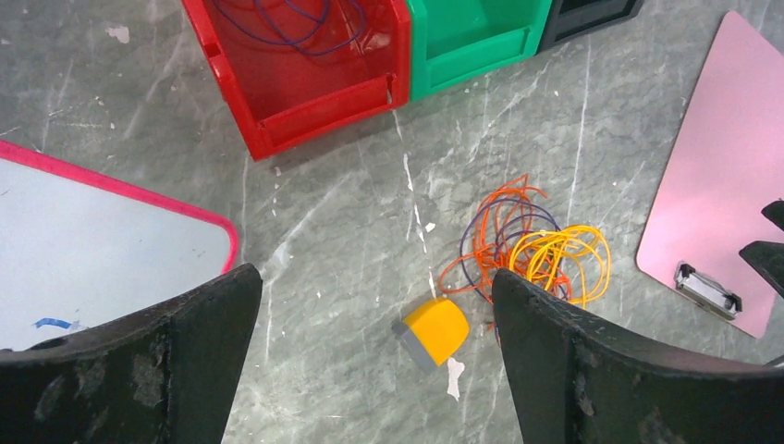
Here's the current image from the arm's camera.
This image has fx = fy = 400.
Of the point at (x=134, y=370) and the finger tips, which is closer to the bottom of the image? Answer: The point at (x=134, y=370) is nearer the bottom of the image than the finger tips.
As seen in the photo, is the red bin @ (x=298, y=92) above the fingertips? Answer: Yes.
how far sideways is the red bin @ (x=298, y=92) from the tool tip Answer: Something like 6.5 cm to the left.
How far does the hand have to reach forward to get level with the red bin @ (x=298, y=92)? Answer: The red bin @ (x=298, y=92): 18.4 cm.
